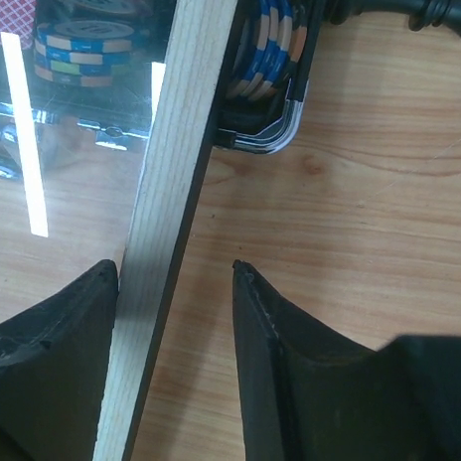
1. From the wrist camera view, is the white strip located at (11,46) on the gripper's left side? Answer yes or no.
Yes
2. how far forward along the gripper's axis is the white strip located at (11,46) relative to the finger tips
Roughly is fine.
3in
